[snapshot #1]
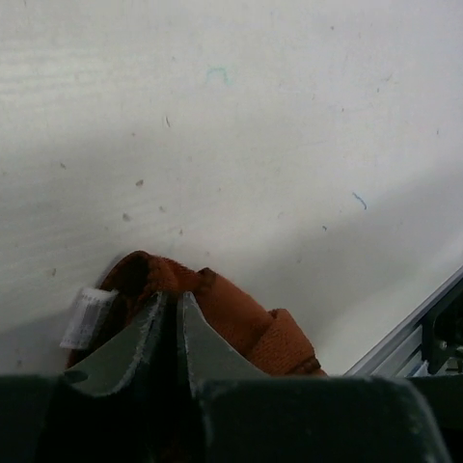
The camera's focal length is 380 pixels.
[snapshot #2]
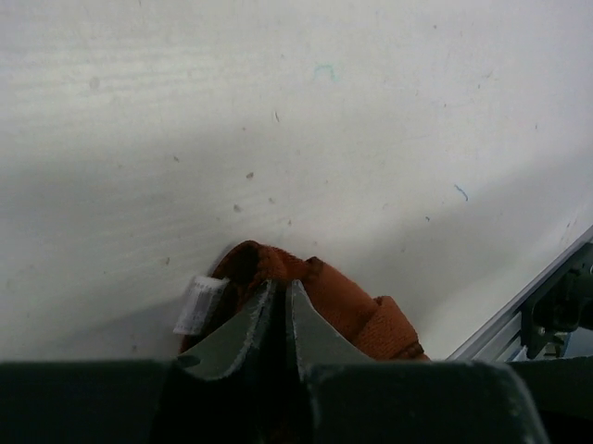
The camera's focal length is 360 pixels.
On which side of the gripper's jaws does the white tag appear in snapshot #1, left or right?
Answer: left
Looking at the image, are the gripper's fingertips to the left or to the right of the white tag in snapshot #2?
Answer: right
